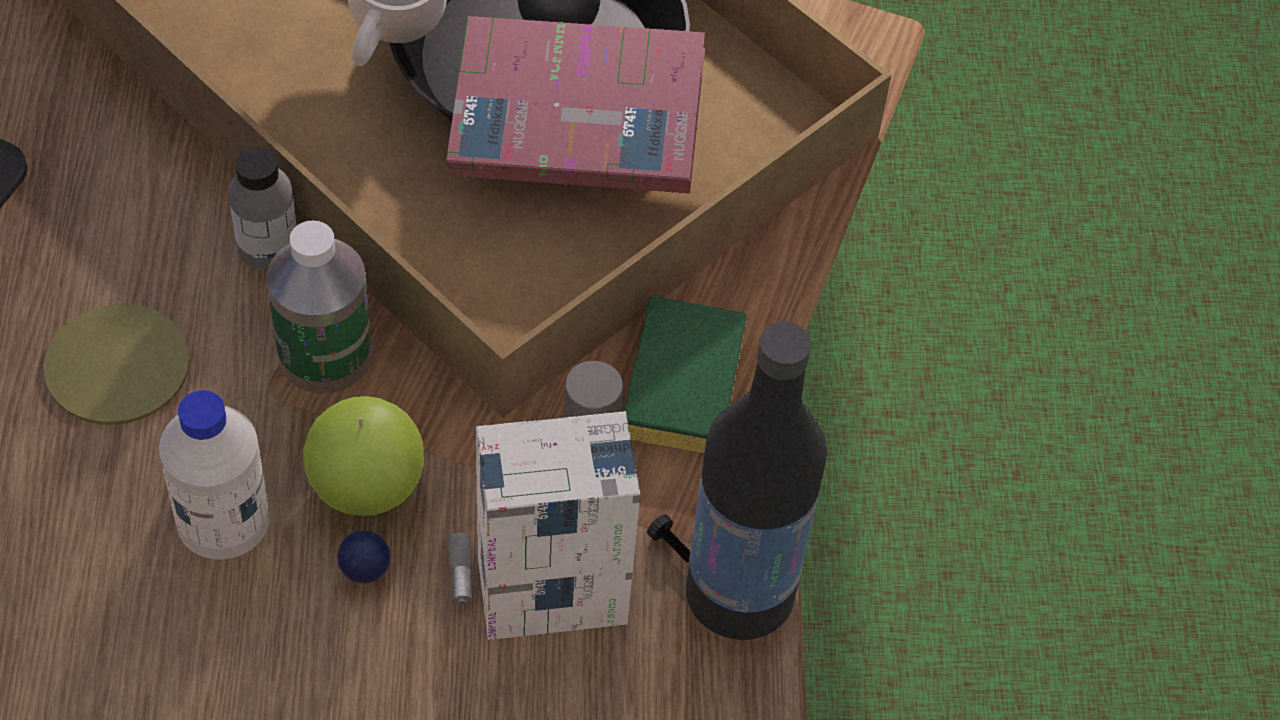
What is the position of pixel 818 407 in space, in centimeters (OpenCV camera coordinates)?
(20.8, 5.5, 262.8)

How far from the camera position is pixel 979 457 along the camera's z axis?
8.529ft

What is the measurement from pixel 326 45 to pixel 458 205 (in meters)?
0.196

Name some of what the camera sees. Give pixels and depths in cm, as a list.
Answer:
- bottle (214, 477): 147.5 cm
- box (556, 523): 141.6 cm

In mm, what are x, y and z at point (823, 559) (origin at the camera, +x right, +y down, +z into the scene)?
(204, 222, 2513)

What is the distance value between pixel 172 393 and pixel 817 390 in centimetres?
115.1

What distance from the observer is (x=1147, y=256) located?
2.778 m

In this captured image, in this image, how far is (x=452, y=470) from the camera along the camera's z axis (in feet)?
5.272

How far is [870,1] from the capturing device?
2.997 m

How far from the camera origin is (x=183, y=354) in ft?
5.401

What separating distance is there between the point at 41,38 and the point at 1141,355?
1.413 metres

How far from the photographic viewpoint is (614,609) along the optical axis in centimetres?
152.3

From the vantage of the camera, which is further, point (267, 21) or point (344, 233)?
point (267, 21)

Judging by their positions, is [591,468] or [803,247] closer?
[591,468]

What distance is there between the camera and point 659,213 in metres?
1.743

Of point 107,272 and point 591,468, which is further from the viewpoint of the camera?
point 107,272

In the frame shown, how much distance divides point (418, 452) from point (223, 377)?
18.3cm

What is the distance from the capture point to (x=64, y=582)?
60.66 inches
